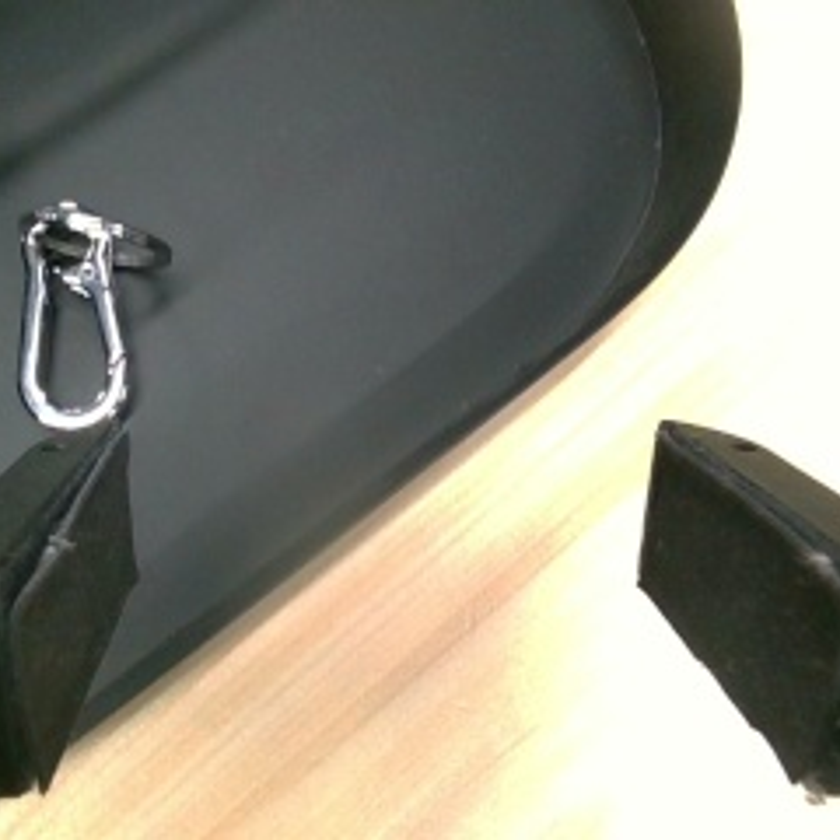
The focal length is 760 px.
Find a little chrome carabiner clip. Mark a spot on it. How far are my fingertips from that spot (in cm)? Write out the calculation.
Where the fingertips would meet: at (384, 463), depth ≈ 11.2 cm
Little chrome carabiner clip: at (82, 246), depth ≈ 16.8 cm
Forward = object depth - fingertip depth = 16.8 - 11.2 = 5.6 cm
Right of the fingertips ≈ -6.2 cm
Down from the fingertips ≈ -4.5 cm
Total distance = sqrt(forward^2 + right^2 + down^2) = sqrt(5.6^2 + (-6.2)^2 + (-4.5)^2) = 9.5 cm
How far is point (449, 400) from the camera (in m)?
0.175
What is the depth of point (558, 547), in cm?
17.4
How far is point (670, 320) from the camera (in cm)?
18.7
